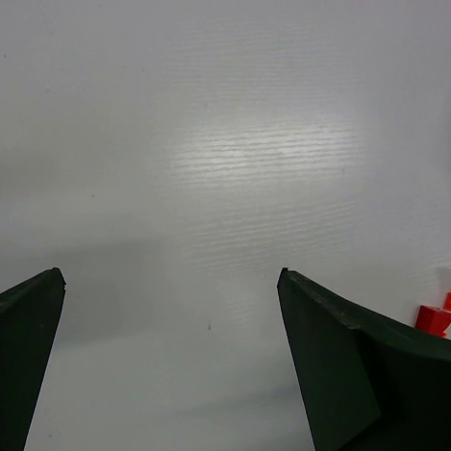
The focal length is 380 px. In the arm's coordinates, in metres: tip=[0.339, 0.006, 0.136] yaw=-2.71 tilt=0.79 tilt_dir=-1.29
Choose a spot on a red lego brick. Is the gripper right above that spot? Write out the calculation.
Red lego brick: pixel (434, 321)
Where the gripper would land: (150, 240)
Gap right in the picture ≈ 0.236 m
Gap up in the picture ≈ -0.073 m
Picture right, in the arm's axes = (cos(yaw), sin(yaw)) = (cos(-2.71), sin(-2.71)) = (-0.908, -0.418)
Picture up, in the arm's axes = (-sin(yaw), cos(yaw)) = (0.418, -0.908)
Move = gap right * picture right + gap up * picture up = 0.236 * (-0.908, -0.418) + (-0.073) * (0.418, -0.908) = (-0.245, -0.032) m
New position = tip + move = (0.339, 0.006) + (-0.245, -0.032) = (0.094, -0.026) m
Distance to move = sqrt((-0.245)^2 + (-0.032)^2) = 0.247 m
Lined up (within 0.02 m)? 0.247 >= 0.02, so no
